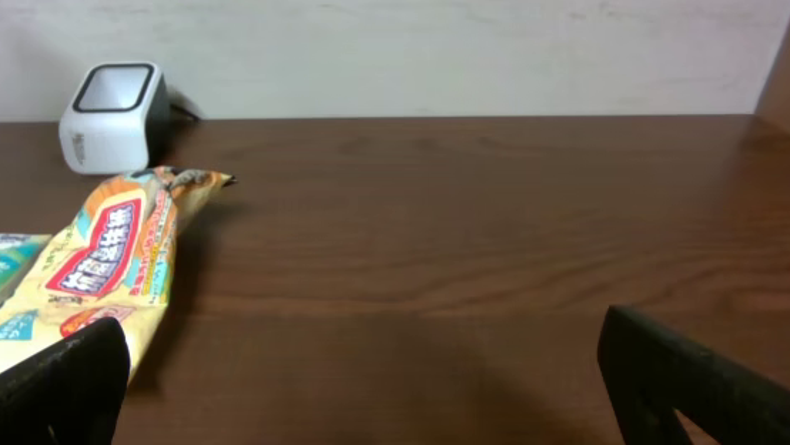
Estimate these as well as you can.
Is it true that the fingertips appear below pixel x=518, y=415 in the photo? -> no
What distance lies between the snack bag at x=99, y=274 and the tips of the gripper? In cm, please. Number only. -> 27.1
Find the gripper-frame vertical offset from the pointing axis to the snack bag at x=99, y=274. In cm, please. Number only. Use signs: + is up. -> -10.9
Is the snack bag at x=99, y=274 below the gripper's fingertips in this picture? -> no
